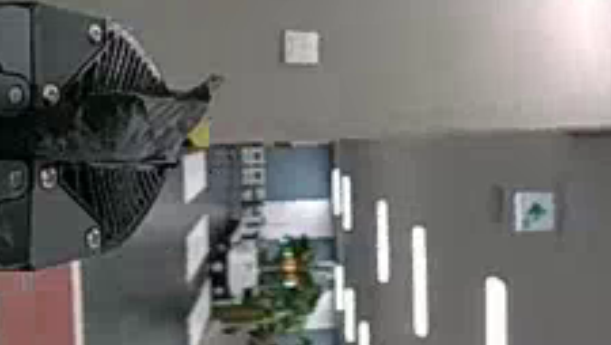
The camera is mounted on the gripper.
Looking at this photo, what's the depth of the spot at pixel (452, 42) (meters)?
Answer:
2.28
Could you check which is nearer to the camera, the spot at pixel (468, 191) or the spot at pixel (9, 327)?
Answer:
spot at pixel (9, 327)
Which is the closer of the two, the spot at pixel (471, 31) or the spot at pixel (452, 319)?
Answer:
spot at pixel (471, 31)
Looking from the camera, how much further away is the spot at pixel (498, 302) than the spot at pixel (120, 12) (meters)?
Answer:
2.16
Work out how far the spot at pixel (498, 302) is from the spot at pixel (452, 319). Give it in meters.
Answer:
1.36
